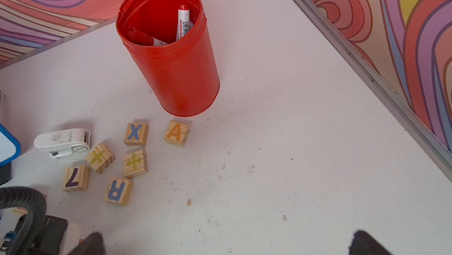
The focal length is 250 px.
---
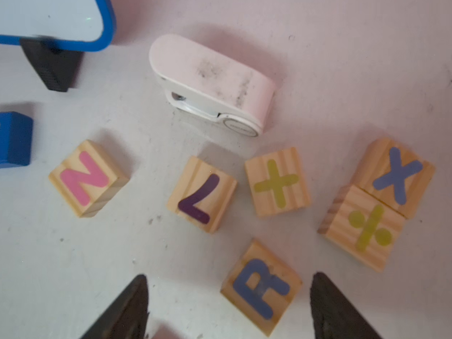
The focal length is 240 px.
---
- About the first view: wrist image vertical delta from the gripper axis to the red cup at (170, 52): 0.6 cm up
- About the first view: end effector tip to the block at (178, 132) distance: 29.9 cm
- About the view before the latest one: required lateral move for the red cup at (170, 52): left
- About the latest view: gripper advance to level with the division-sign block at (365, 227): 3.3 cm
